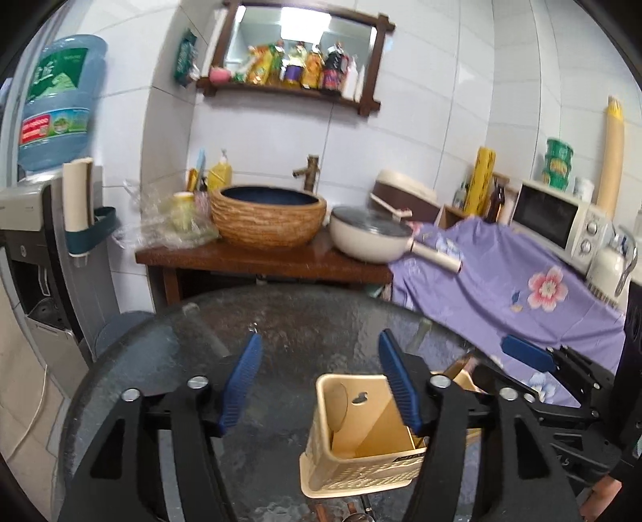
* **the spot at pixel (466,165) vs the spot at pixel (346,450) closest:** the spot at pixel (346,450)
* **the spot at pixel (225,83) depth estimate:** 68.4 cm
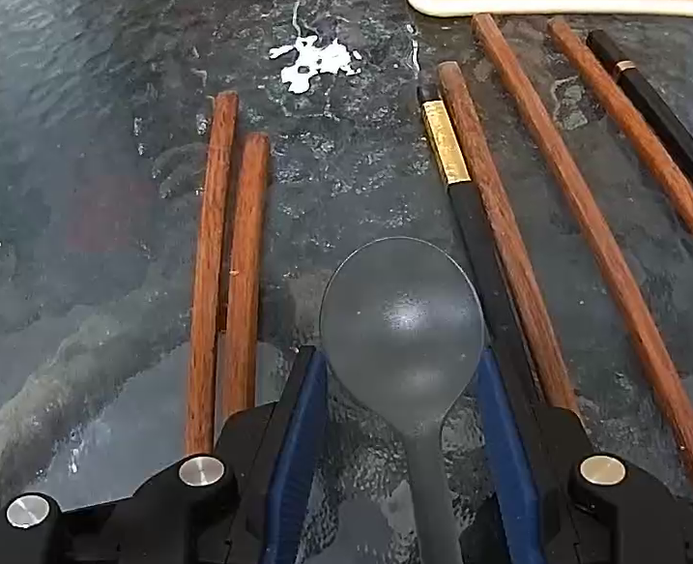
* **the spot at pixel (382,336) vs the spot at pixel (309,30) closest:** the spot at pixel (382,336)
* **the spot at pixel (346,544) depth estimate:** 11.5 cm
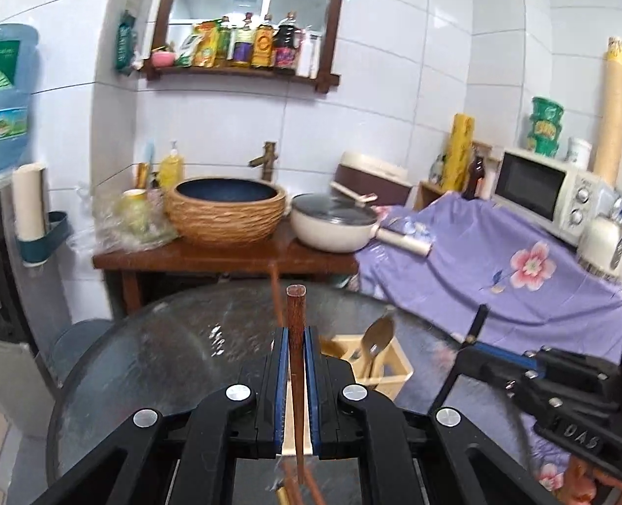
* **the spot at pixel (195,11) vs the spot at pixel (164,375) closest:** the spot at pixel (164,375)
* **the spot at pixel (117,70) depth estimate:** 63.3 cm
